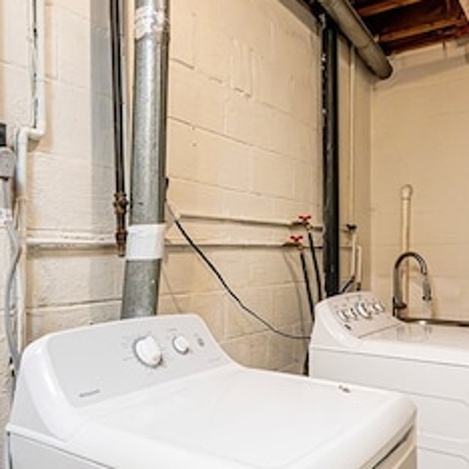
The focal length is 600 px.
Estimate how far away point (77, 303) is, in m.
1.694
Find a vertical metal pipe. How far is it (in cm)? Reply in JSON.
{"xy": [331, 161], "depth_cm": 284.8}
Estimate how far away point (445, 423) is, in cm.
189.2
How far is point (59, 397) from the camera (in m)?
1.274
